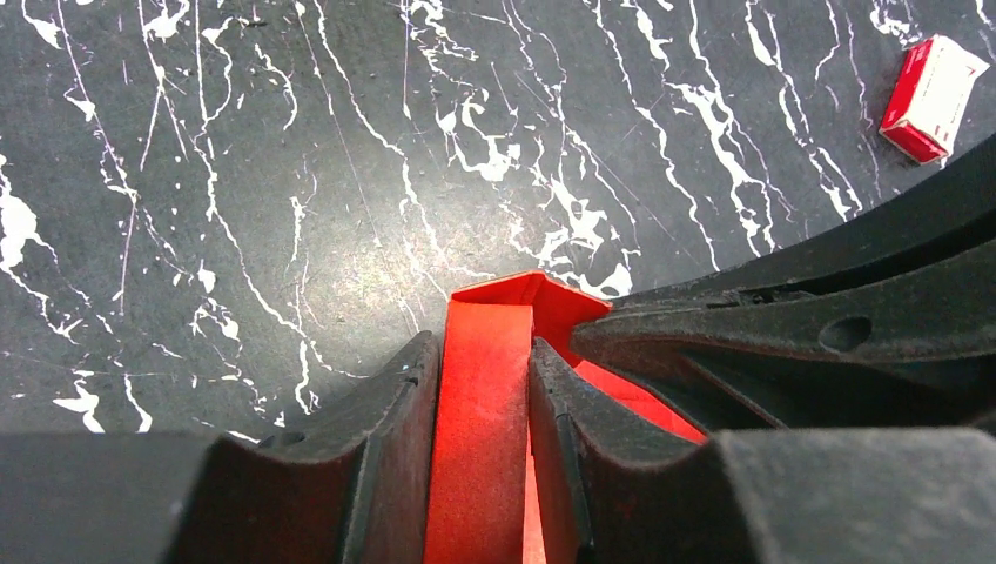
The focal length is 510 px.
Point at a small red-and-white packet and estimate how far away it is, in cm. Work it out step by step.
Pixel: (942, 69)
Opposite edges: (908, 153), (955, 42)
Size in pixels = √((955 - 908)² + (153 - 42)²) = 121 px
Physical size ≈ 7.5 cm
Distance from the camera = focal length × physical size / size in pixels = 510 × 7.5 / 121 = 31.6 cm
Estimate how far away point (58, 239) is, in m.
0.191
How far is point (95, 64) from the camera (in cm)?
20.2
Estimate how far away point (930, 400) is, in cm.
10.0
